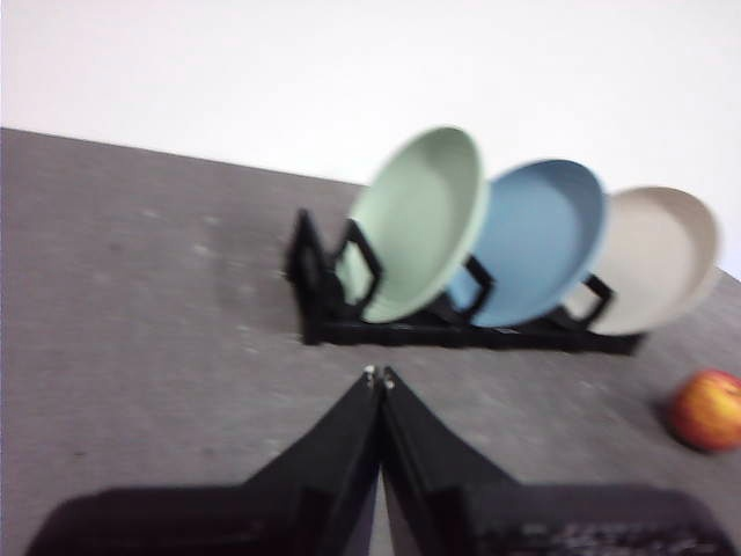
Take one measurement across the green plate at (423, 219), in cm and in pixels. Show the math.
Real span ≈ 18.0 cm
Edge pixels: (355, 304), (474, 142)
Span in the image = √((474 - 355)² + (304 - 142)²) = 201 px
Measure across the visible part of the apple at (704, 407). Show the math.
Real span ≈ 7.2 cm
Edge pixels: (704, 370), (704, 448)
Span in the image = 448 - 370 = 78 px
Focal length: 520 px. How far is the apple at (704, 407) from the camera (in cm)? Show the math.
Distance = focal length × real span / span in the image = 520 × 7.2 / 78 = 48.0 cm
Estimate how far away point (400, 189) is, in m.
0.559
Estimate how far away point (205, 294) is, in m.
0.494
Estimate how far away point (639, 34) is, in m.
0.882
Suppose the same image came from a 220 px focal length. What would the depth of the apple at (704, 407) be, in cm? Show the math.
Distance = focal length × real span / span in the image = 220 × 7.2 / 78 = 20.3 cm
